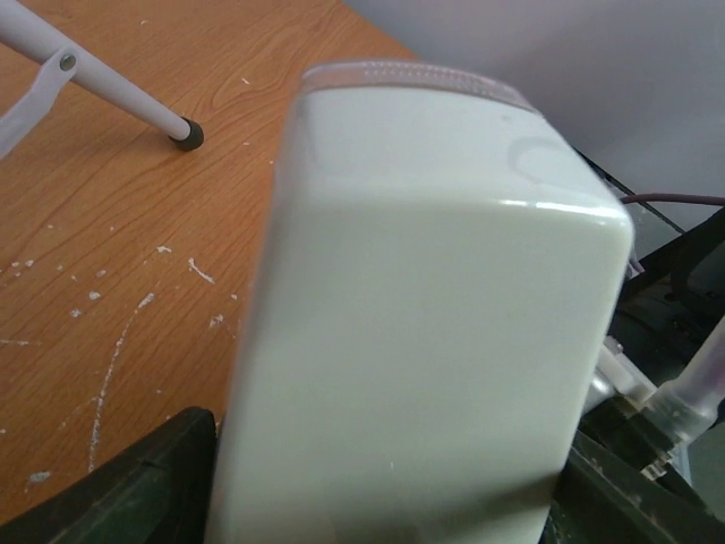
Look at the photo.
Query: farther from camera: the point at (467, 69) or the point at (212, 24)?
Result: point at (467, 69)
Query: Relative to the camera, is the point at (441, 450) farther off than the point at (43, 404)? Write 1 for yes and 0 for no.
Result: 0
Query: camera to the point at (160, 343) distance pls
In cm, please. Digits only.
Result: 22.8
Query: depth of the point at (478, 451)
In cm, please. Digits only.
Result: 6.1
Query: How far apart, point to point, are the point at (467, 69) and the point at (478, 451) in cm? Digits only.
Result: 60.1
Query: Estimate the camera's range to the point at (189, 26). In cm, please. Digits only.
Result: 37.5
